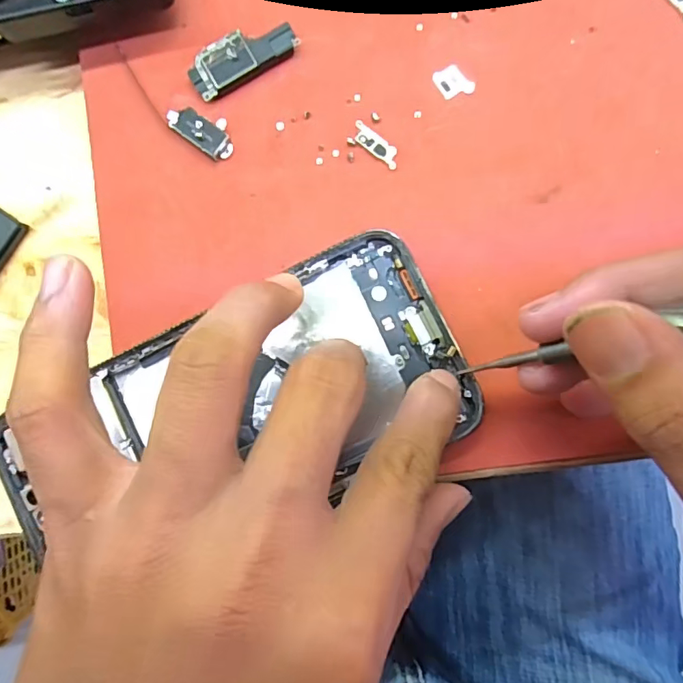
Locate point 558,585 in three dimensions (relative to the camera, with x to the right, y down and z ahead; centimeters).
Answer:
(12.8, 14.5, 29.2)

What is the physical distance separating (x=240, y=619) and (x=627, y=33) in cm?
21.6

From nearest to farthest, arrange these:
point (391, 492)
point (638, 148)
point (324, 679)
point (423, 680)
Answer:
1. point (324, 679)
2. point (391, 492)
3. point (638, 148)
4. point (423, 680)

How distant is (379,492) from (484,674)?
27.7cm

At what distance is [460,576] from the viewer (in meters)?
0.34

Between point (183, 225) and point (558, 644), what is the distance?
1.020 feet

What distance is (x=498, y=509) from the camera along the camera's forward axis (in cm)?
30.8

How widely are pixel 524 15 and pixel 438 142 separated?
0.05 metres

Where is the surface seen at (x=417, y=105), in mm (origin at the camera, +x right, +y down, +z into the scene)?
(28, -85, 178)

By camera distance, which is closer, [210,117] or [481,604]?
[210,117]

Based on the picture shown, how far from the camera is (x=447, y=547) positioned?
1.141 ft

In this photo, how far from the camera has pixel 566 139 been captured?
0.567 feet

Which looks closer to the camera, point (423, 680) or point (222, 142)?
point (222, 142)

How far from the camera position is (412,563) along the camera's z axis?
0.471 feet

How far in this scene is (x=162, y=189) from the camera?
18.3 cm

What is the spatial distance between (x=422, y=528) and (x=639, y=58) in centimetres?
17.7

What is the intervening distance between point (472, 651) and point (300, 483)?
295 mm

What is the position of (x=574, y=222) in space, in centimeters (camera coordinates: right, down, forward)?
(8.1, -4.1, 17.1)

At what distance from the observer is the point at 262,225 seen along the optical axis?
18.0 centimetres

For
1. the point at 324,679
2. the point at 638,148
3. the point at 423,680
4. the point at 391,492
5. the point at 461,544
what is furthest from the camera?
the point at 461,544

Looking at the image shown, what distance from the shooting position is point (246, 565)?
0.316 feet

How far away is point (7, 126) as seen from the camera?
0.635 feet

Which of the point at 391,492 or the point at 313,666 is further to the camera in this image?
the point at 391,492
